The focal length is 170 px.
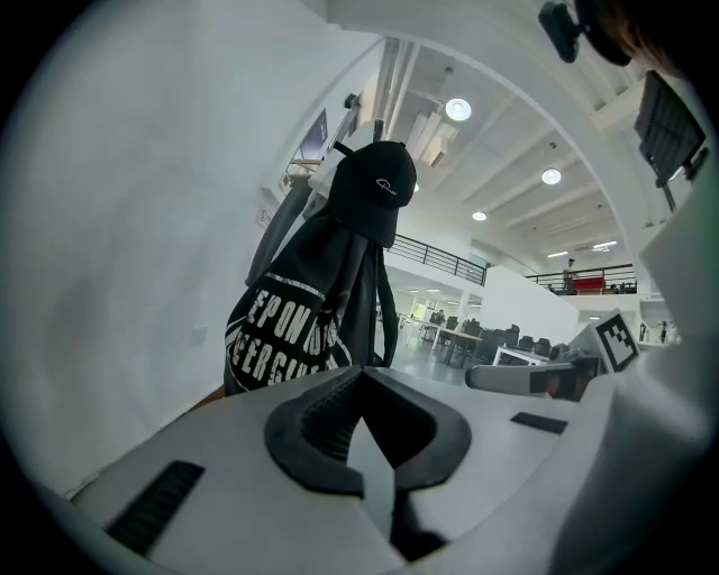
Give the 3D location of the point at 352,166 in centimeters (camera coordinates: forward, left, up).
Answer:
(29.2, 1.4, 23.1)

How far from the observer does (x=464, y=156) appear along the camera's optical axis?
392.5 cm

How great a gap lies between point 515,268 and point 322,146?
921.9 cm

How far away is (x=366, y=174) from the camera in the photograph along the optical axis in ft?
0.947

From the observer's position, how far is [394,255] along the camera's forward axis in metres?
6.171

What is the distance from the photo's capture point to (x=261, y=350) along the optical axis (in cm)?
15.0

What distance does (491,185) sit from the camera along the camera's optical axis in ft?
15.094

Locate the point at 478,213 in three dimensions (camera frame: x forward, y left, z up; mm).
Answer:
(5393, -4470, 2704)

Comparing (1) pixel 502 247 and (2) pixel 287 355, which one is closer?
(2) pixel 287 355

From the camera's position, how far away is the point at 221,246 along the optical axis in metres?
0.638

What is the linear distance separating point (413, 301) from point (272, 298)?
22.661 feet

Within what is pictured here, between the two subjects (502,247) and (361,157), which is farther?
(502,247)

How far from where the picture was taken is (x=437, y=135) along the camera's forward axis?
10.362 ft

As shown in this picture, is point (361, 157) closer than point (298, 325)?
No

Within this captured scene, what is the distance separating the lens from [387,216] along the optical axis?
0.325 m

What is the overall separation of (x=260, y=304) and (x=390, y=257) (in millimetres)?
6193

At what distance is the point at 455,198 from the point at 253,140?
764.5 centimetres

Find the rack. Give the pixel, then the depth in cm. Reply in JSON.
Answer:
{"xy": [379, 129], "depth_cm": 43.0}
